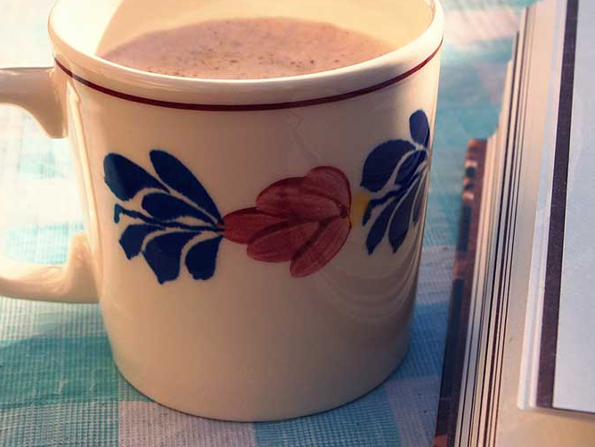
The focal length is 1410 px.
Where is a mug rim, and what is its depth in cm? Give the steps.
Position in the image: (248, 88)
Edges: (56, 64), (438, 51)
Span in pixels = √((438 - 56)² + (64 - 51)²) = 382 px
True span ≈ 7.8 cm
Distance = focal length · true span / span in pixels = 1410 · 7.8 / 382 = 28.8 cm
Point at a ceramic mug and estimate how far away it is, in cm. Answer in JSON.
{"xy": [231, 181], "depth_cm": 29.4}
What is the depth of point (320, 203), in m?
0.301
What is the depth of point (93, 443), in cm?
32.7
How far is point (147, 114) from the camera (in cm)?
29.0
